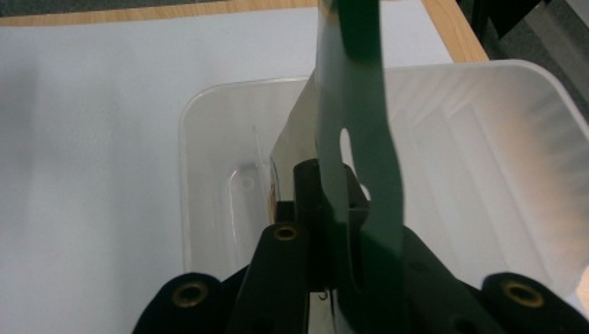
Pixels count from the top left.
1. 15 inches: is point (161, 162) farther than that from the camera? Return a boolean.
False
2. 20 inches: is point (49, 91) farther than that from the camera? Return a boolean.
False
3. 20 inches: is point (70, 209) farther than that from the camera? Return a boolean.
False
